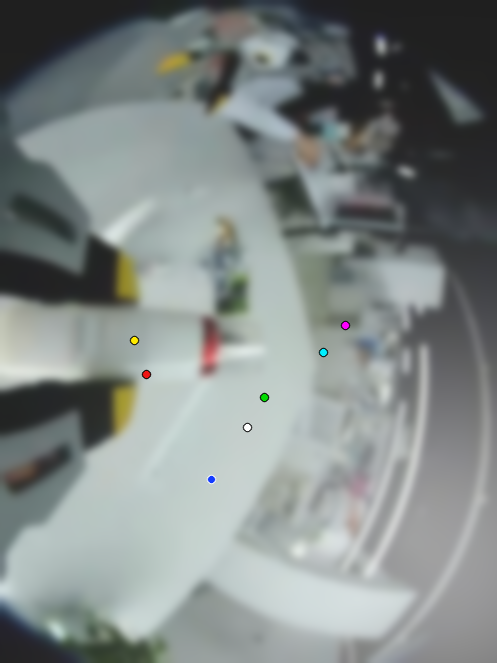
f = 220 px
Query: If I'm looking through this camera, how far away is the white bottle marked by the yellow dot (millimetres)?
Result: Relative to the camera, the white bottle marked by the yellow dot sits at a depth of 94 mm.
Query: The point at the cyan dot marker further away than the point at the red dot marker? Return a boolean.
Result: True
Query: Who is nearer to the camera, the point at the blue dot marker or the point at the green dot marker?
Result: Of the point at the green dot marker and the point at the blue dot marker, the one nearer the lens is the point at the blue dot marker.
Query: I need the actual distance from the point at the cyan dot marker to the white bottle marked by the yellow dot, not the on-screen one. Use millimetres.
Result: The distance of the point at the cyan dot marker from the white bottle marked by the yellow dot is about 2847 mm.
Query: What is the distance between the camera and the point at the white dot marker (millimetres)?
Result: The camera sees the point at the white dot marker at a depth of 594 mm.
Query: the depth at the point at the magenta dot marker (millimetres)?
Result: The z-distance from the camera to the point at the magenta dot marker is 3260 mm.
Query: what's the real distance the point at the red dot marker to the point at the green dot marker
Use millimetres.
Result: Measured point to point, the point at the red dot marker and the point at the green dot marker are 580 mm apart.
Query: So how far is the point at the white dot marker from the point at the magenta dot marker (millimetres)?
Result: The point at the magenta dot marker lies at a distance from the point at the white dot marker of about 3214 mm.
